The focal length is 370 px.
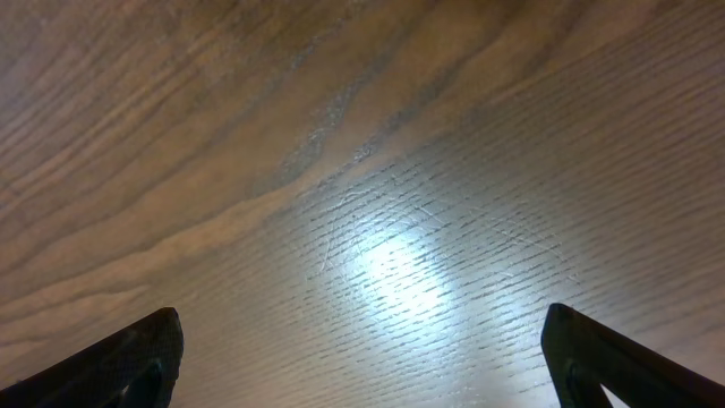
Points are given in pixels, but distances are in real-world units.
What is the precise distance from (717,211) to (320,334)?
205 millimetres

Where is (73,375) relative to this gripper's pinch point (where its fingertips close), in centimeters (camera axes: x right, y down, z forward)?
(-4.9, -0.5, -3.2)

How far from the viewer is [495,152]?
16.5 cm

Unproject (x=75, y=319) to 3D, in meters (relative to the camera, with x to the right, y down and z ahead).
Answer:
(-0.188, 0.077, 0.242)

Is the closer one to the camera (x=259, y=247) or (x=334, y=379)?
(x=259, y=247)

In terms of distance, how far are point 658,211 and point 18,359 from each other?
0.411 m

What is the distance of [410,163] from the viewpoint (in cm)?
17.2

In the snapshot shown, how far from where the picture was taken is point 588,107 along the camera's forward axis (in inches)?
5.99

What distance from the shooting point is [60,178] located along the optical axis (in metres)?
0.200

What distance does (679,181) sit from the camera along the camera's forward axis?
15.9cm

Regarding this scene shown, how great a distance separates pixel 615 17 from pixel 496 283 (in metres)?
0.127

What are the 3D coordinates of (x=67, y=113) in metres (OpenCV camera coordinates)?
(-0.148, -0.045, 0.184)

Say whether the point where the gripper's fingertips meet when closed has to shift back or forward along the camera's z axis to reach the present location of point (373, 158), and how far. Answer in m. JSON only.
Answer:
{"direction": "forward", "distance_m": 0.078}

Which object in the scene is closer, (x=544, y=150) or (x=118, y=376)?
(x=118, y=376)

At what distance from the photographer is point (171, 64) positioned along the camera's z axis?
16.8 cm

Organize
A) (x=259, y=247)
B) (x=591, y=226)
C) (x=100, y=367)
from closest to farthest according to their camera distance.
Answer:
(x=100, y=367), (x=591, y=226), (x=259, y=247)

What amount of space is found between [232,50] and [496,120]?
120mm

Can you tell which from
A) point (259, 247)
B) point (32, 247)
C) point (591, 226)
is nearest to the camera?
point (591, 226)

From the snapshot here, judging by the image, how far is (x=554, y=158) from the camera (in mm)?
162

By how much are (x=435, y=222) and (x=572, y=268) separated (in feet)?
0.236

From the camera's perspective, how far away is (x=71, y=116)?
18.4 cm

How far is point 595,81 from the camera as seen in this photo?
0.148 meters

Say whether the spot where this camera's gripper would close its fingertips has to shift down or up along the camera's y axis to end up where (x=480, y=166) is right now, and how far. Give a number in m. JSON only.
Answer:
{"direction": "up", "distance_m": 0.051}

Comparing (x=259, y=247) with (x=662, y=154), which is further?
(x=259, y=247)

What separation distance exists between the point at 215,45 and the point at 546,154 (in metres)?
0.154

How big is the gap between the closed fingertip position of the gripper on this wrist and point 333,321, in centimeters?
12.5

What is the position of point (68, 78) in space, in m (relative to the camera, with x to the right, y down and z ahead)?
(-0.141, -0.060, 0.177)
